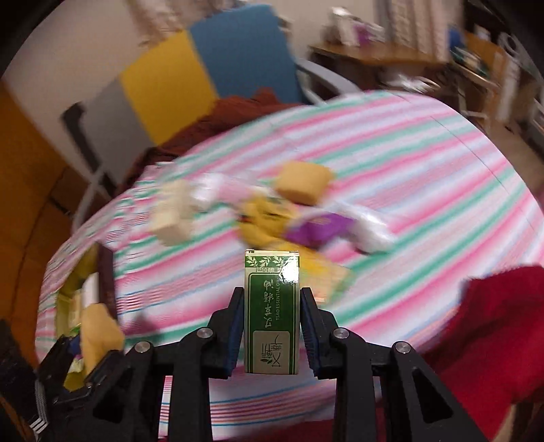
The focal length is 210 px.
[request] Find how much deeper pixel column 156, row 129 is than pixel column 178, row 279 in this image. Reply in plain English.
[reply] 510 mm more distance.
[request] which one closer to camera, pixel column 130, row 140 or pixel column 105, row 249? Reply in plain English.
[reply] pixel column 105, row 249
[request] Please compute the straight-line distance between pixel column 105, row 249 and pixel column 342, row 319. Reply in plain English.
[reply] 435 mm
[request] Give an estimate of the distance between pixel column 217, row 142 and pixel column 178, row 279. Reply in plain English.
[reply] 308 mm
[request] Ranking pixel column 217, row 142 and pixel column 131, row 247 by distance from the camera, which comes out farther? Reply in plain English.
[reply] The more distant is pixel column 217, row 142.
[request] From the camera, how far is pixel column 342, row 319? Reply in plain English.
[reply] About 190 mm.
